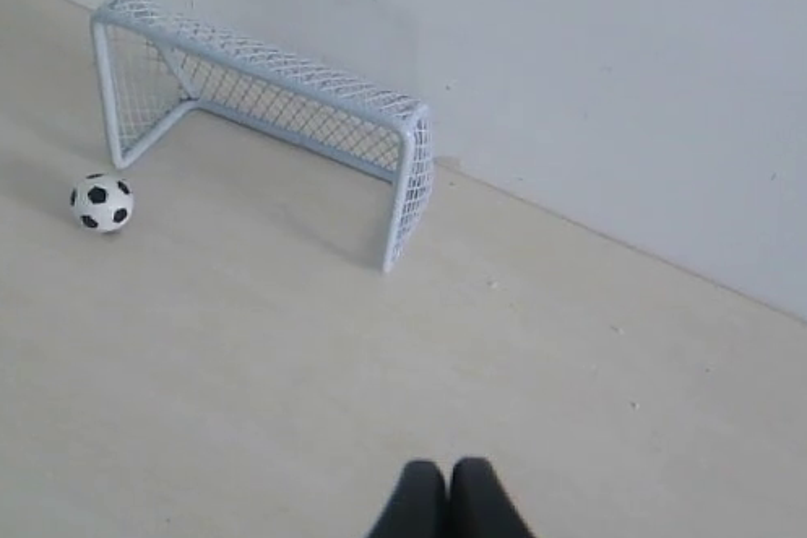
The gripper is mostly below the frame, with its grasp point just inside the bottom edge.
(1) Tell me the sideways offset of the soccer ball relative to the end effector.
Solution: Left by 8.2 inches
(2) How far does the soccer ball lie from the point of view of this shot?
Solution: Approx. 19.2 inches
